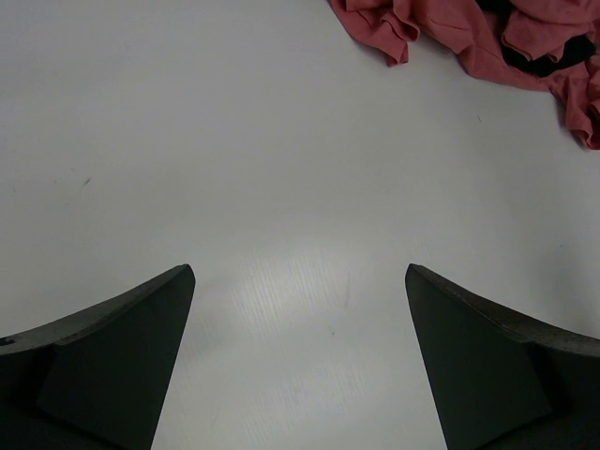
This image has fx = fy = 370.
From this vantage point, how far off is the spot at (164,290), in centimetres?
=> 12.1cm
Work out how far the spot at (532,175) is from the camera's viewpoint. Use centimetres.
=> 58.1cm
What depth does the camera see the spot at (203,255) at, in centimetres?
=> 40.4cm
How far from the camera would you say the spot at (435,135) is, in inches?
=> 21.0in
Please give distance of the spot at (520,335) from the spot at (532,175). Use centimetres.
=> 60.6cm
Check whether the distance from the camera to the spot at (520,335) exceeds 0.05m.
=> yes
